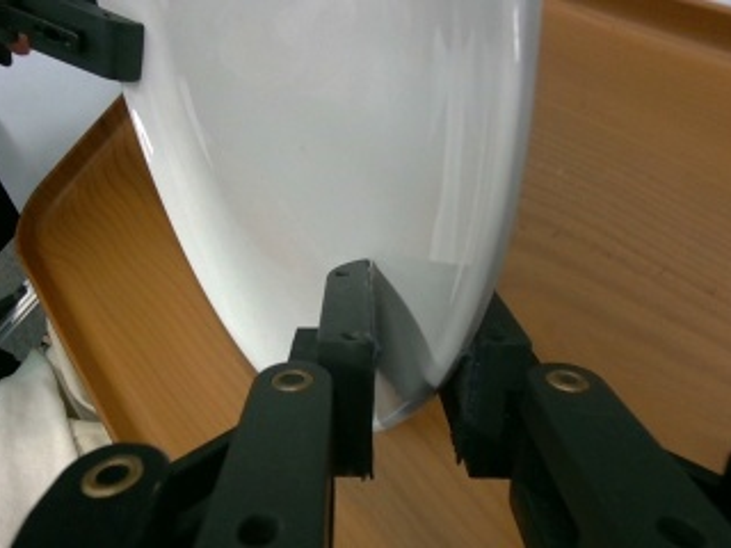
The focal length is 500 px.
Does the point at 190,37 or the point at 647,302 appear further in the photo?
the point at 190,37

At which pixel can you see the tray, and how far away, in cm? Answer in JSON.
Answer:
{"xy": [677, 229], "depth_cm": 15.8}

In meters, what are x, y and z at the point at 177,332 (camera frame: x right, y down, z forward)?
(-0.084, 0.026, 0.221)

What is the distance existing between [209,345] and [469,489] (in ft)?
0.394

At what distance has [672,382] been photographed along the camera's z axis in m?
0.143

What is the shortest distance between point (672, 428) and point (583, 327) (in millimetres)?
36

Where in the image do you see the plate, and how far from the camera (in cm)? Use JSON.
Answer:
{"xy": [334, 147], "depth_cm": 12.5}

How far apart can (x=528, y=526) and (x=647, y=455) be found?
0.022m

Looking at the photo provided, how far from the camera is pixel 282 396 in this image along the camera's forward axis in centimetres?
6.8

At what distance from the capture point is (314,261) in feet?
0.483

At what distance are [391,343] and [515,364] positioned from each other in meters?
0.027

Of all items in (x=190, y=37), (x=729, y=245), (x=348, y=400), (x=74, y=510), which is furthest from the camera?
(x=190, y=37)

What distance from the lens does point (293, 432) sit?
60 mm

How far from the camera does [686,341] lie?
146 millimetres

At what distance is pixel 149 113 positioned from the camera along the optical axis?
0.198 metres

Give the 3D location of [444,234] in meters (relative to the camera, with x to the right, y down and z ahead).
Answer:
(0.014, -0.007, 0.087)

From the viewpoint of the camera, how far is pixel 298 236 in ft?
0.509

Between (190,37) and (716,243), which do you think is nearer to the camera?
(716,243)

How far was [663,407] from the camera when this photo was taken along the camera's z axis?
5.58 inches
